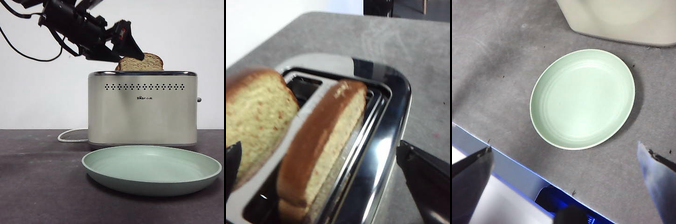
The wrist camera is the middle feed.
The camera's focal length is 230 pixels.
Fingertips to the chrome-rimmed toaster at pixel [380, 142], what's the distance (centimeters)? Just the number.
6.4
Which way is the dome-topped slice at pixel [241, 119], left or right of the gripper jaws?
left
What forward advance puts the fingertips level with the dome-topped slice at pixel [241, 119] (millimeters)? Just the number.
51
